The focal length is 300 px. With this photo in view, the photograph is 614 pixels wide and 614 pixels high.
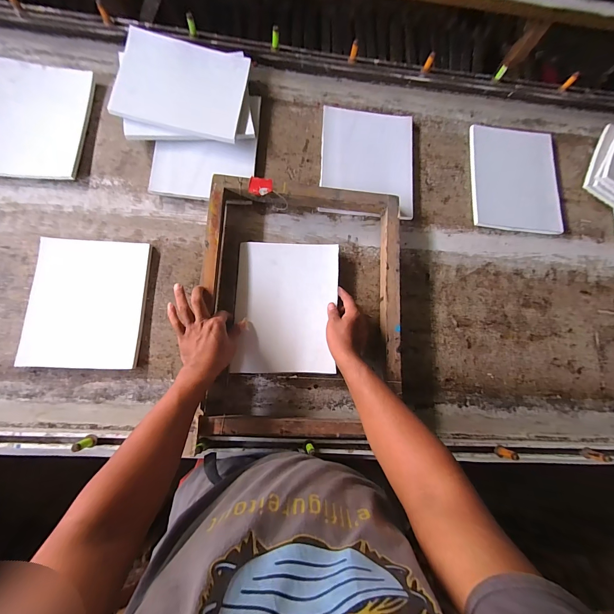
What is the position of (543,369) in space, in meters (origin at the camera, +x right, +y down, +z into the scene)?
(0.515, 0.135, 0.663)

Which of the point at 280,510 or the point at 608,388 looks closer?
the point at 280,510

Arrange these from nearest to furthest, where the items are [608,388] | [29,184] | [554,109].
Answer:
[29,184]
[608,388]
[554,109]

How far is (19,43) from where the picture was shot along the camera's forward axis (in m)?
0.643

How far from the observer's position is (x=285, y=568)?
280 mm

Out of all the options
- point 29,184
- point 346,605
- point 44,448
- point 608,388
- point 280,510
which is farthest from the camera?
point 608,388

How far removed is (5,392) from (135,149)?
531mm

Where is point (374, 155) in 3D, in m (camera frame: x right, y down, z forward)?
(0.156, -0.355, 0.706)

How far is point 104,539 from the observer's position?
0.296 m

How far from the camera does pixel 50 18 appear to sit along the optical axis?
63.3 centimetres

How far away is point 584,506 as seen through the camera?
3.927 ft

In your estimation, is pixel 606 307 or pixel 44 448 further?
pixel 606 307

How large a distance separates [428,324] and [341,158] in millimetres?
427

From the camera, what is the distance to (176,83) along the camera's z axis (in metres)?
0.648

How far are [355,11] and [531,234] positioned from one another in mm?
1164

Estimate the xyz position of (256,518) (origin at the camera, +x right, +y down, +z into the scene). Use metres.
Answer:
(-0.054, 0.227, 0.324)

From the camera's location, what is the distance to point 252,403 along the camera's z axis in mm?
593

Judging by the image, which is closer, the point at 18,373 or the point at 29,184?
the point at 18,373

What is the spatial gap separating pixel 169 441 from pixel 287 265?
0.379 m

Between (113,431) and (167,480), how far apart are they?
0.217 m

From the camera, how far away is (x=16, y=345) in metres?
0.543

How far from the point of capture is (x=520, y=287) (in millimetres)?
695

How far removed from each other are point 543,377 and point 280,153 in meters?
0.761
